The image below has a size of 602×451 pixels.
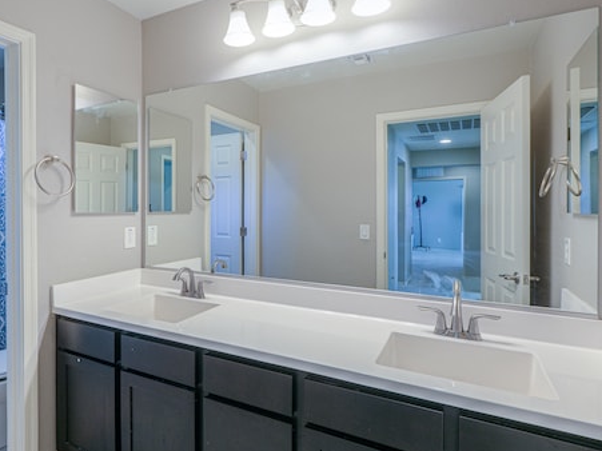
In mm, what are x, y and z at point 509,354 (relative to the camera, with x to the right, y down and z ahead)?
(690, 430, 1361)

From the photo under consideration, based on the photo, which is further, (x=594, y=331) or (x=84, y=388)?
(x=84, y=388)

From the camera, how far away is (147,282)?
7.17ft

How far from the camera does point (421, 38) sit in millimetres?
1595

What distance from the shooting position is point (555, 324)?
1.44 m

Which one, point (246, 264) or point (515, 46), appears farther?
point (246, 264)

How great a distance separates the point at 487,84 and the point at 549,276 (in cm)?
75

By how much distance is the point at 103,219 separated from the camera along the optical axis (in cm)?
195

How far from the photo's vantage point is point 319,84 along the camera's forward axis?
1.80 metres

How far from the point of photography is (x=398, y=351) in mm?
1484

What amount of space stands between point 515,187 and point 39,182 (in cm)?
203

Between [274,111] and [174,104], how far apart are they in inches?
25.5

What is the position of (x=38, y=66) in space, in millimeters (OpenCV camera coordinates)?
(-1239, -751, 1590)

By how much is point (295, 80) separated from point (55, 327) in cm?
173

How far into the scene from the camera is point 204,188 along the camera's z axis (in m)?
2.05

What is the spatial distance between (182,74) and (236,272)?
119cm

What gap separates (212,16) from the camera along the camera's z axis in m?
1.96

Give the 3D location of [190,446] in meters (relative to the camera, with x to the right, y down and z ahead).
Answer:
(-0.43, 0.84, 1.41)

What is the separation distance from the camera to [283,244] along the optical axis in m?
1.91

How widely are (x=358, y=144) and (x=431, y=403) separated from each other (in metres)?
1.10

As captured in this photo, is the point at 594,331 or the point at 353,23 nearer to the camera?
the point at 594,331
